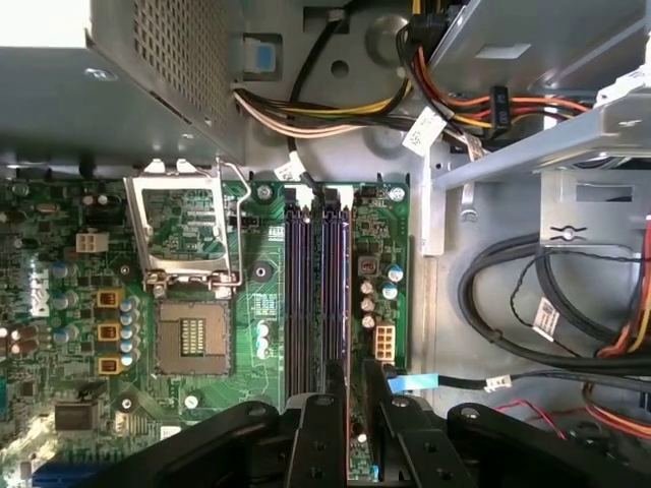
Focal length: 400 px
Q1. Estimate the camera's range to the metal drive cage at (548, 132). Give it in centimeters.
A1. 10.5

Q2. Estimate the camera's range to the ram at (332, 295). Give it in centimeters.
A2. 21.4

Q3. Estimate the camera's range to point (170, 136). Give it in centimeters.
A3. 15.1

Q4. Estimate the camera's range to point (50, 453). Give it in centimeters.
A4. 22.3

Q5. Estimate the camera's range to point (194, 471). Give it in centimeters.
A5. 8.3

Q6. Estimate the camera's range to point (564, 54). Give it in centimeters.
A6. 16.2

